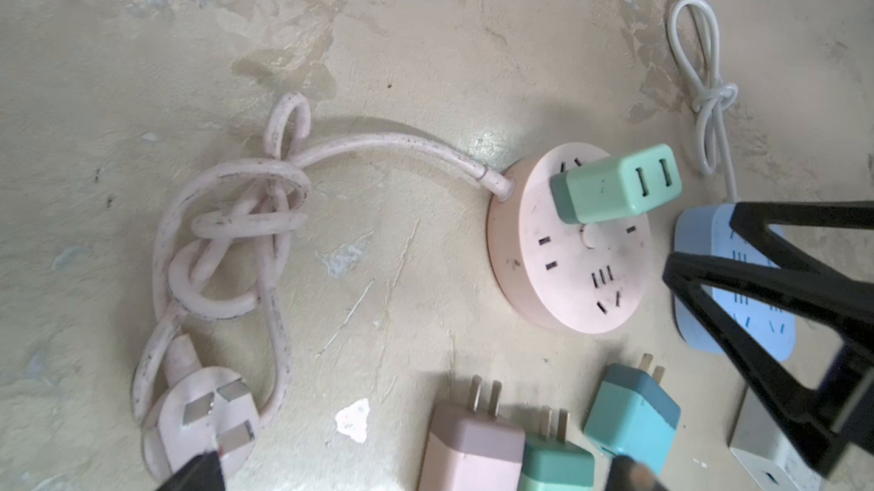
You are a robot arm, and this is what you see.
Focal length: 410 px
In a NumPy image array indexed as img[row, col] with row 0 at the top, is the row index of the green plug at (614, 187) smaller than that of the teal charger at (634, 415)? yes
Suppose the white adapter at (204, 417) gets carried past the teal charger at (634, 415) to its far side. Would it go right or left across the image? right
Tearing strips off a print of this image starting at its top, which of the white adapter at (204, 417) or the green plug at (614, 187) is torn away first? the green plug
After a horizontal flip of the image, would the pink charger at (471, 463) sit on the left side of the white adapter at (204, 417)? yes
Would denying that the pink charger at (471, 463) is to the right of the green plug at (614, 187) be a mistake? no
